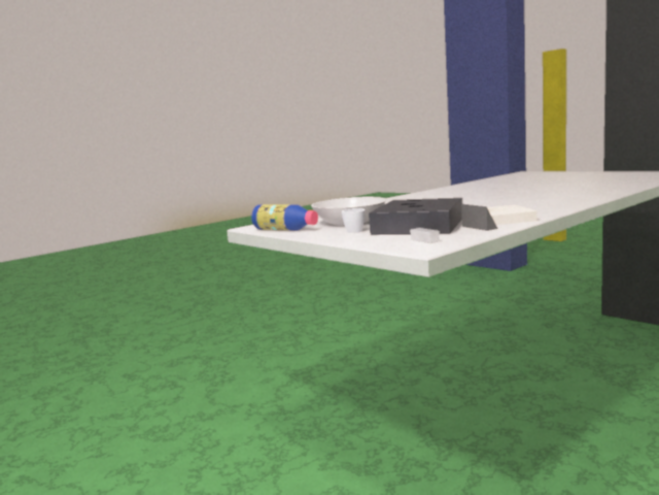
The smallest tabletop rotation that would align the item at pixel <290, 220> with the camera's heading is 57°.
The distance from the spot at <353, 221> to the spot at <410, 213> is 12.3 cm.
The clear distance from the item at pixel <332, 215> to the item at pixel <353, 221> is 1.4 cm.
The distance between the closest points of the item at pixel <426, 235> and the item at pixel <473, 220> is 11.9 cm.
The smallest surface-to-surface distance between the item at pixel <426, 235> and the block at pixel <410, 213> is 3.3 cm.
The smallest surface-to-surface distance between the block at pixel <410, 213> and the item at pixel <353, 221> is 2.2 cm.
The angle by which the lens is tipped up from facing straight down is 79°.
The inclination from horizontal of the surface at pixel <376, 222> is 90°.
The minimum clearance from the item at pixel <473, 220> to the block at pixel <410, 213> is 1.2 cm.
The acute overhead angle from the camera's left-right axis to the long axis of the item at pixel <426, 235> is 58°.
